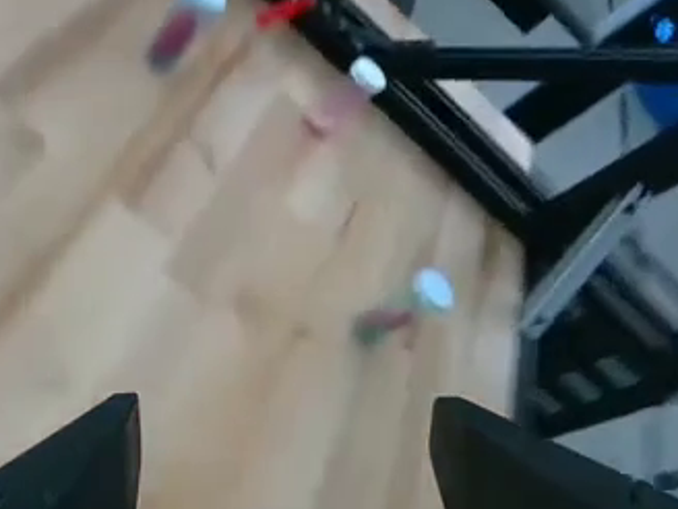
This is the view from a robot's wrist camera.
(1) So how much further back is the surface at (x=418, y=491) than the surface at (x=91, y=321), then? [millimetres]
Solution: 97 mm
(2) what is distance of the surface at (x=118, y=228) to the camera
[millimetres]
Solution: 345 mm
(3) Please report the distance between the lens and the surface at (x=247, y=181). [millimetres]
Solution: 433 mm
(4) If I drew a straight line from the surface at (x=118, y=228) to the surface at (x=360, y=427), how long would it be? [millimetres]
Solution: 181 mm
